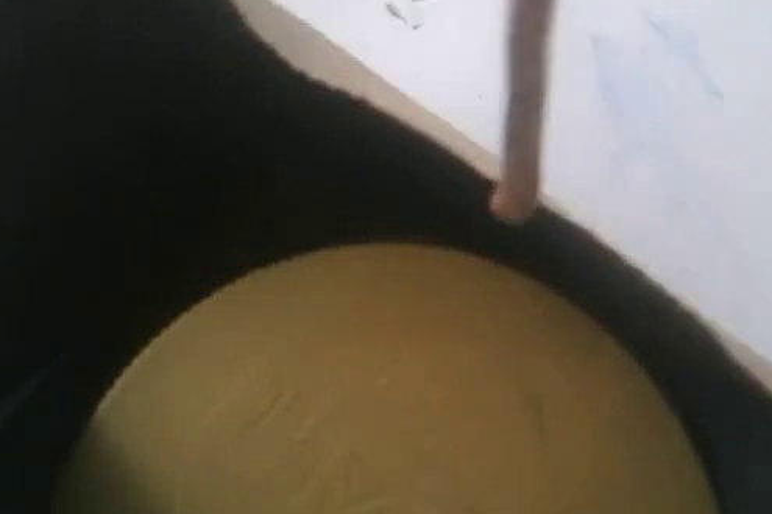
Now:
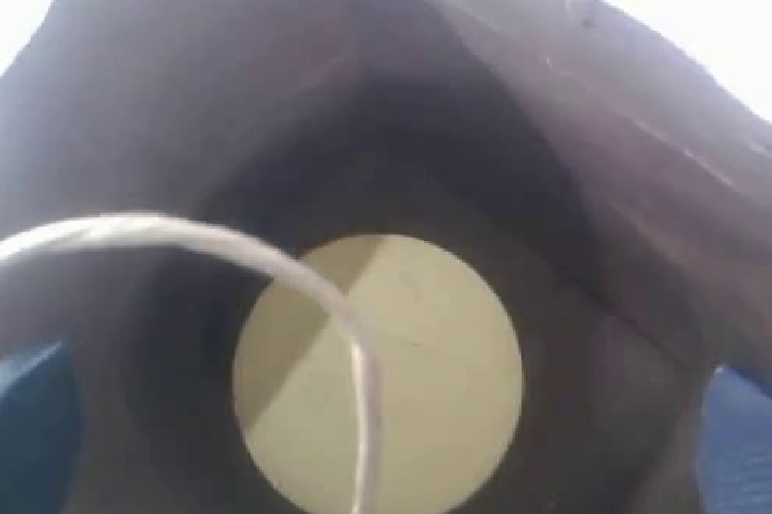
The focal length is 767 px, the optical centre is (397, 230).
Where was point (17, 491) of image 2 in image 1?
on the gripper
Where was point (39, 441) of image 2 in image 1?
on the gripper
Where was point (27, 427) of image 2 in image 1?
on the gripper
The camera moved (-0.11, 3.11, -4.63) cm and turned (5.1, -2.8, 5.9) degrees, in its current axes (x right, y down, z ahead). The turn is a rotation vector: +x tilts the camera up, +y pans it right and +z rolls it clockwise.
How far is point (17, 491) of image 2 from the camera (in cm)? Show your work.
In image 1: it moves with the camera, so can't triangulate
Depth by eye ≈ 8.0 cm
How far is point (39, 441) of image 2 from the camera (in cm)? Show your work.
In image 1: it moves with the camera, so can't triangulate
Depth by eye ≈ 9.2 cm
